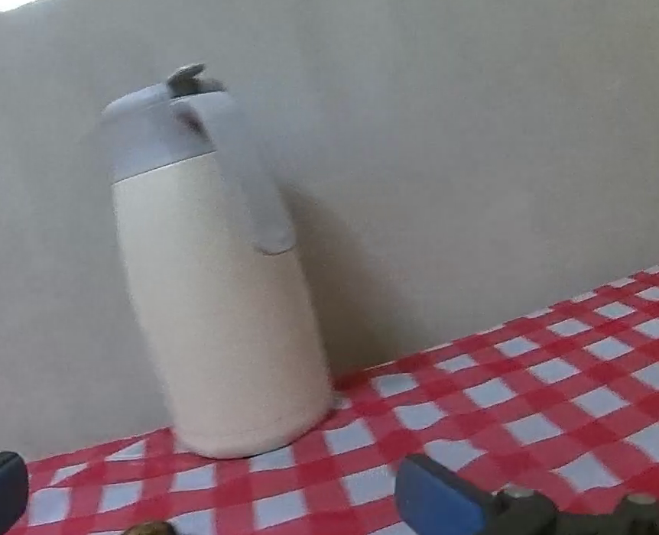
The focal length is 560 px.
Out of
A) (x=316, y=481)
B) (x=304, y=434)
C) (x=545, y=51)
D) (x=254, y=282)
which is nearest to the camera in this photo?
(x=316, y=481)

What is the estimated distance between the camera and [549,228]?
0.567 m

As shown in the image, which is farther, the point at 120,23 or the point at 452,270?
the point at 452,270

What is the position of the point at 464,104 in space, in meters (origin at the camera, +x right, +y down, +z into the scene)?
(0.135, -0.158, 0.531)

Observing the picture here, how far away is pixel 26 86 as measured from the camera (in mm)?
444

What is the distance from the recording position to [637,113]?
0.579 meters

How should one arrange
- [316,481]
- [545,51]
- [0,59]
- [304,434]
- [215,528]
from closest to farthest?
[215,528] → [316,481] → [304,434] → [0,59] → [545,51]

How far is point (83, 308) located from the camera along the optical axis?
0.481 metres

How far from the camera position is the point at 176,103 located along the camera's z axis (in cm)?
33.7

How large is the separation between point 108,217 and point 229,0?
228mm

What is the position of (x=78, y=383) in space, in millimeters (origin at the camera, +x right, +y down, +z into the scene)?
(-233, 107, 488)

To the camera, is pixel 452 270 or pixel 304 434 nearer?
pixel 304 434

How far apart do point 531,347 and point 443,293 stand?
11.8cm

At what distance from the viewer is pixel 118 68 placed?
46.1 cm

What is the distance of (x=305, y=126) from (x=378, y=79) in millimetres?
84

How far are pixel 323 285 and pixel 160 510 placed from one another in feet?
0.843

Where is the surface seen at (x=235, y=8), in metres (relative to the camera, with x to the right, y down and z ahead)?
(-0.076, -0.237, 0.475)

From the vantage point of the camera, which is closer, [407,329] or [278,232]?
[278,232]

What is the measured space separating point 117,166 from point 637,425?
0.382m

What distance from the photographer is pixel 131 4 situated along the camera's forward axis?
1.493 feet

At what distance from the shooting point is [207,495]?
34.3 centimetres

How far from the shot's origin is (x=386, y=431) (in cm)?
38.1

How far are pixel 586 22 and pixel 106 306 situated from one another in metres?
0.591
